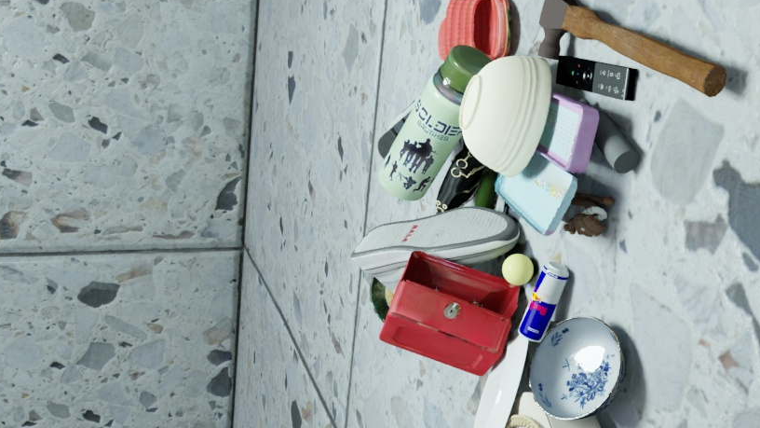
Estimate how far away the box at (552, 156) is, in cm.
99.3
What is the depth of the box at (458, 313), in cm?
111.7
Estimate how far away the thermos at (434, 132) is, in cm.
114.7
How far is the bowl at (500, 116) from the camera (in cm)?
102.4
